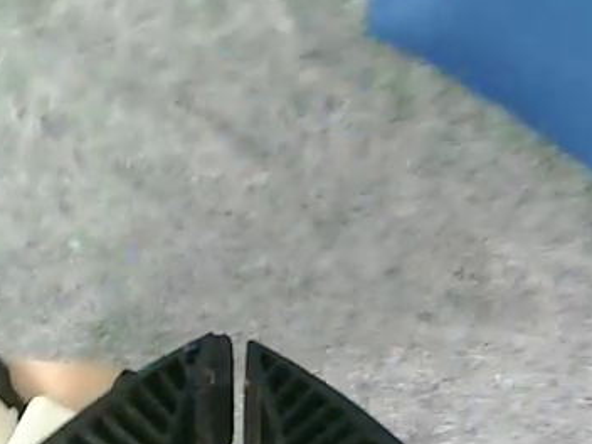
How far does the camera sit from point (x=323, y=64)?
18cm.
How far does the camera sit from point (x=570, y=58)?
14cm.
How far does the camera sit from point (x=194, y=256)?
21cm.
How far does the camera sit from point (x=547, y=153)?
19cm.
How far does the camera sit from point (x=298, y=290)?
21cm.
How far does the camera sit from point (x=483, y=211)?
20cm.
